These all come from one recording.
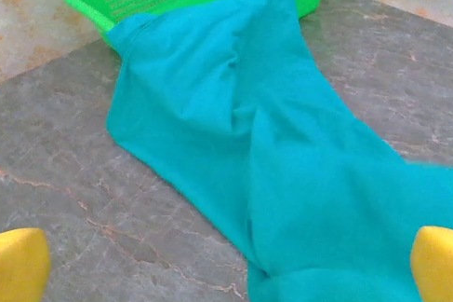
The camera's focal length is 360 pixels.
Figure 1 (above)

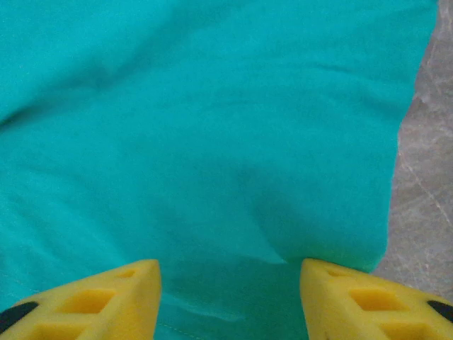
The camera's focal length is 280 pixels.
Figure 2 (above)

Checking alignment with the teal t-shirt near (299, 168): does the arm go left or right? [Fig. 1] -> The teal t-shirt near (299, 168)? right.
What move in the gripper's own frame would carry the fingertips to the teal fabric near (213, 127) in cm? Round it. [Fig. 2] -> 1cm left, 4cm up and 4cm forward, gripper frame.
